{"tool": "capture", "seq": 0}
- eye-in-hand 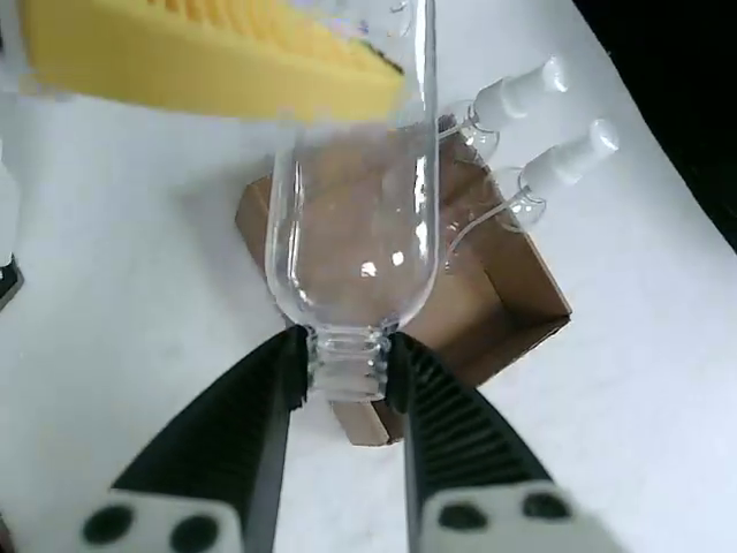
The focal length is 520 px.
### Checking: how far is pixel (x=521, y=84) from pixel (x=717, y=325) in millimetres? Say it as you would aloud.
three hundred sixteen millimetres

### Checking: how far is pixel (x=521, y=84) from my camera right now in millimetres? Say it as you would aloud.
two hundred forty-two millimetres

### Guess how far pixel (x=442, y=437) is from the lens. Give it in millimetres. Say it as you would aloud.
ninety-seven millimetres

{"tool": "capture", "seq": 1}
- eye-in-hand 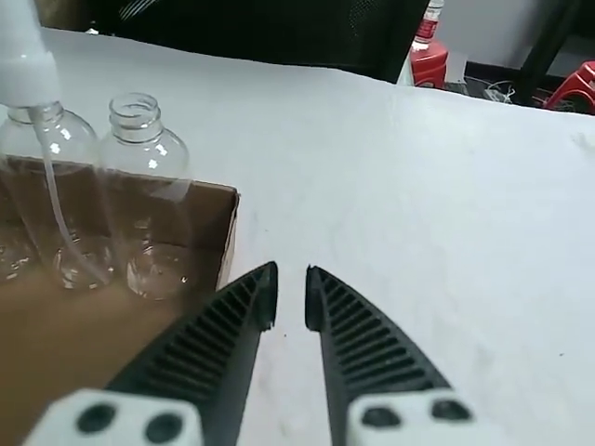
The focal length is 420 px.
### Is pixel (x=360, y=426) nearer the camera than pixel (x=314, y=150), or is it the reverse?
pixel (x=360, y=426)

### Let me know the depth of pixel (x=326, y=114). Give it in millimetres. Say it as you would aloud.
four hundred thirty-nine millimetres

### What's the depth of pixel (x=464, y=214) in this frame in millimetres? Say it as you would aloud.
three hundred forty-nine millimetres

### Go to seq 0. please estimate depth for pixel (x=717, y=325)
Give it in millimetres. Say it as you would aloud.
four hundred thirty-three millimetres

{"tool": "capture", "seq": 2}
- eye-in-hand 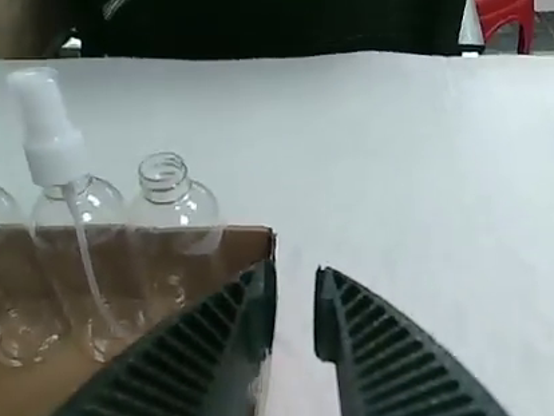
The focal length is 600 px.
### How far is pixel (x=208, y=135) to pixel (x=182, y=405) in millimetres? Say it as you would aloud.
three hundred sixty-three millimetres

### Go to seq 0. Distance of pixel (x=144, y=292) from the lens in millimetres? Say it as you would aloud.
two hundred ninety-four millimetres

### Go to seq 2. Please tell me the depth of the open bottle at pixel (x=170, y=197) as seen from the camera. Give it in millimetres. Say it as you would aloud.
two hundred thirty-five millimetres

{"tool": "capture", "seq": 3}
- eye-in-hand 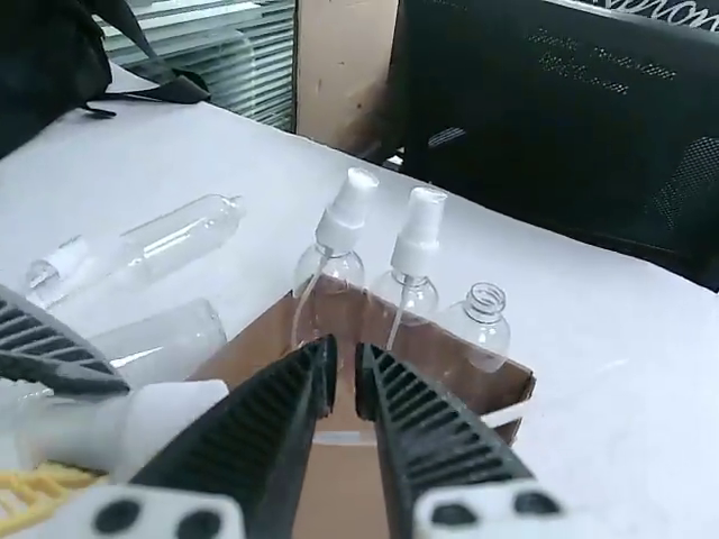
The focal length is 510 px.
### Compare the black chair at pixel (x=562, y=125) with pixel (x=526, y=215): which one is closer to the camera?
the black chair at pixel (x=562, y=125)

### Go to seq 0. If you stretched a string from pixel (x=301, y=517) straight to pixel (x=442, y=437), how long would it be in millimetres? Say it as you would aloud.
two hundred twenty-three millimetres

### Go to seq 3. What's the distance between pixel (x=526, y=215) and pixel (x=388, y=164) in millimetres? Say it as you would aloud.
two hundred forty-nine millimetres

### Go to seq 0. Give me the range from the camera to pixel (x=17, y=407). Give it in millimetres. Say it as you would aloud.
two hundred fifty-six millimetres

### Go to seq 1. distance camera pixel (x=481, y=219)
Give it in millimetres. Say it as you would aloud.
three hundred forty-seven millimetres

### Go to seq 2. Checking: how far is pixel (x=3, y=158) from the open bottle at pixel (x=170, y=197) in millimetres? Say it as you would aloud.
two hundred fifty-three millimetres

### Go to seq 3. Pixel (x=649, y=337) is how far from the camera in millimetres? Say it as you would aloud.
four hundred seventeen millimetres

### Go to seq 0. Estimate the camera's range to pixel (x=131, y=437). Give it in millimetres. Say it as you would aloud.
two hundred seventy-two millimetres

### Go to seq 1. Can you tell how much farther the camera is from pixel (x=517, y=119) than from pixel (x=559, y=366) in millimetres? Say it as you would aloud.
two hundred thirty-six millimetres

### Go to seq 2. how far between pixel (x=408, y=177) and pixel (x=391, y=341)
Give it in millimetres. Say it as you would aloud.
three hundred four millimetres

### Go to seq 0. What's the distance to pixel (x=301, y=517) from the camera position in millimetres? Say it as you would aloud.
two hundred eighty-seven millimetres

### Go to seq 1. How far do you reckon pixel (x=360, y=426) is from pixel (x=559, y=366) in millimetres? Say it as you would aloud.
two hundred forty-one millimetres

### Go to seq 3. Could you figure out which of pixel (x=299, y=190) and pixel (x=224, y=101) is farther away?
pixel (x=224, y=101)

